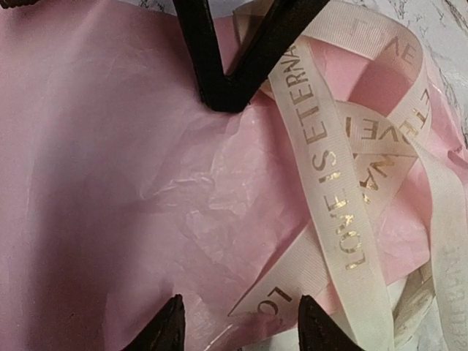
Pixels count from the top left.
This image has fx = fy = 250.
To place the cream ribbon at [330, 131] at the pink paper at [143, 197], the robot would have to move it horizontally to the left in the image.
The cream ribbon at [330, 131] is the target; the vertical direction the pink paper at [143, 197] needs to travel in the image is up.
